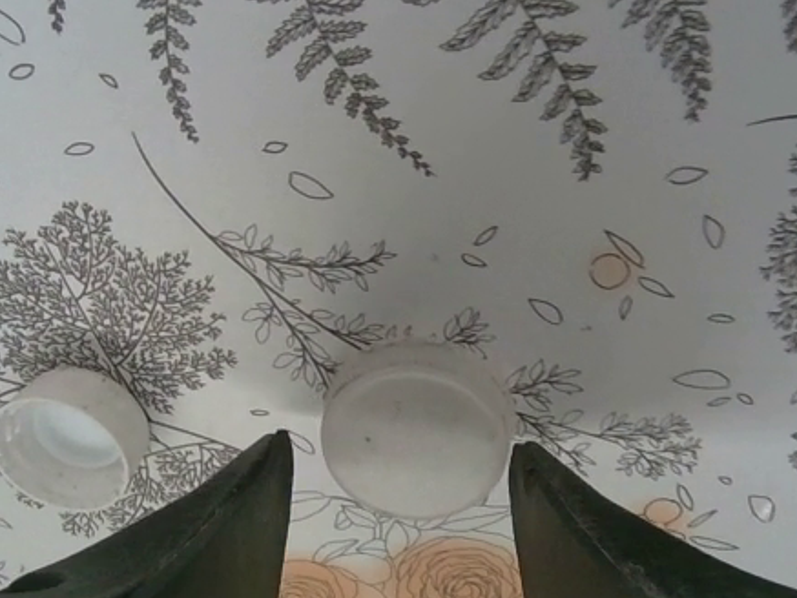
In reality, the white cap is 3.9 centimetres wide.
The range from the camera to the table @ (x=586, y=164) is 12.7 centimetres.
